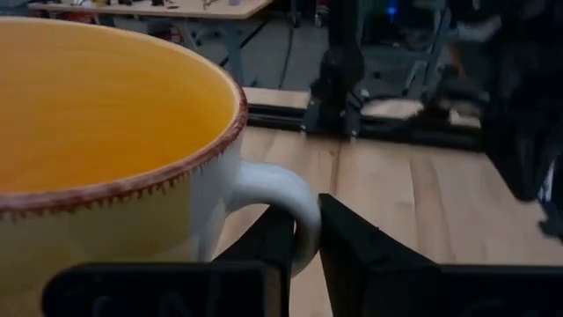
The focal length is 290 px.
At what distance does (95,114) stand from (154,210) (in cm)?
9.5

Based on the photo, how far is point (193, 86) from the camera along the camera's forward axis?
0.376 feet

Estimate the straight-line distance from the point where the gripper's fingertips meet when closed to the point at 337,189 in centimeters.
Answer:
40.0

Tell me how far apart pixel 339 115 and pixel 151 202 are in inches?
22.37

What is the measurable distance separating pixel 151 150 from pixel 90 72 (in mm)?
41

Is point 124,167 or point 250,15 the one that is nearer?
point 124,167

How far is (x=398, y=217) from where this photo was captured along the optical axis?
44.6 centimetres

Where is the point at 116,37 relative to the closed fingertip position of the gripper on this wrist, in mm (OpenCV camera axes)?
(-79, -71, 8)

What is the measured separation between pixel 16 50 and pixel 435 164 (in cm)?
58.2

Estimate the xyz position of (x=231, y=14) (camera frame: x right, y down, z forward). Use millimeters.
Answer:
(-364, -1035, 1996)

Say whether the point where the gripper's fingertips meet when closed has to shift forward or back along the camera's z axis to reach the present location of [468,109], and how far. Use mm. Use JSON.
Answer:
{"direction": "forward", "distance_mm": 167}

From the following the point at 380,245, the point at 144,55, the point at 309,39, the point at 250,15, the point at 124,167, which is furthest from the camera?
the point at 309,39

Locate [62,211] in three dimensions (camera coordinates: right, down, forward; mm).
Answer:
(-40, 9, 51)

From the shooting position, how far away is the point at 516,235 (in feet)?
1.350

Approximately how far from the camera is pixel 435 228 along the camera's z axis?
1.404ft

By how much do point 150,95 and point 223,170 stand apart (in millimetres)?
75

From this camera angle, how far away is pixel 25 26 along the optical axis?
0.354ft

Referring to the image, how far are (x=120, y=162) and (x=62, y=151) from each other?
0.084 ft

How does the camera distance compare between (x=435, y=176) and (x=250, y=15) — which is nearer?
(x=435, y=176)

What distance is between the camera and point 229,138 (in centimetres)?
7.4

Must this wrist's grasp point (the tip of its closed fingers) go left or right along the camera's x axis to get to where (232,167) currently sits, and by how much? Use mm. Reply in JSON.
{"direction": "left", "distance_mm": 24}

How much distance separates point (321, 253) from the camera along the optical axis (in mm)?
95

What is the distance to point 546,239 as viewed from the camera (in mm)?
404

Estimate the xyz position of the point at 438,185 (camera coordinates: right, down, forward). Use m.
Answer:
(0.271, 0.041, 0.495)

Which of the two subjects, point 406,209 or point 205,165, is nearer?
point 205,165

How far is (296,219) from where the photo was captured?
8.9 cm

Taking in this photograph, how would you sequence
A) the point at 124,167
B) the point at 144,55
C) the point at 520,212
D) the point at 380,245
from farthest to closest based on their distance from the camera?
the point at 520,212
the point at 124,167
the point at 144,55
the point at 380,245
